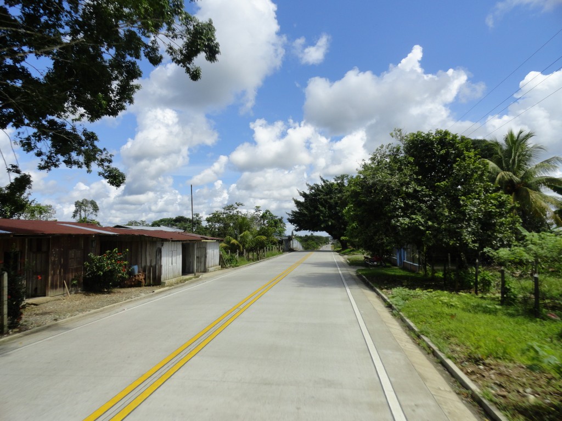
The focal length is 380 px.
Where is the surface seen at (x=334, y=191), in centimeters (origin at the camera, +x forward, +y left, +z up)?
(6475, -922, 326)

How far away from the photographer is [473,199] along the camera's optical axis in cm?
1563

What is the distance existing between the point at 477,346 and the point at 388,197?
11123 millimetres

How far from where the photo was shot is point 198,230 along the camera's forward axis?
5050cm

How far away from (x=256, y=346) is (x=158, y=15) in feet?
27.0

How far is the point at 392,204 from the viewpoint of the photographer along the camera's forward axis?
55.1ft

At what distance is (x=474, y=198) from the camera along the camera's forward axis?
51.5 ft

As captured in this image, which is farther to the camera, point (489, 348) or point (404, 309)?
point (404, 309)

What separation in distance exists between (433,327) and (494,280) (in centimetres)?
824

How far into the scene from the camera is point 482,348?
262 inches

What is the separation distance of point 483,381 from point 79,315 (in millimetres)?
9975

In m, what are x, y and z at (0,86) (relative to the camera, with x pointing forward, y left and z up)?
(9.92, 7.41, 3.27)

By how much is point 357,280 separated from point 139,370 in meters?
16.0

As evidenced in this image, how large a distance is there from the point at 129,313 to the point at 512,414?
933 cm

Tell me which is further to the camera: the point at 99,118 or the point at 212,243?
the point at 212,243

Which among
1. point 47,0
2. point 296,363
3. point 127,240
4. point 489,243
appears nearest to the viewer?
point 296,363

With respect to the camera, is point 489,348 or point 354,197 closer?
point 489,348

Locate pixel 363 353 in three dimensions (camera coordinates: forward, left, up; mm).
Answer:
(6574, -1435, -2510)

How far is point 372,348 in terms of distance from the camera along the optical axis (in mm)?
6957

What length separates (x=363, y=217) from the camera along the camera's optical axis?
1888 cm

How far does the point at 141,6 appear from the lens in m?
8.43

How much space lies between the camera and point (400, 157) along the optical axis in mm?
18484

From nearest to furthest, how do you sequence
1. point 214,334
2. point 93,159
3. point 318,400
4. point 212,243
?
point 318,400 < point 214,334 < point 93,159 < point 212,243
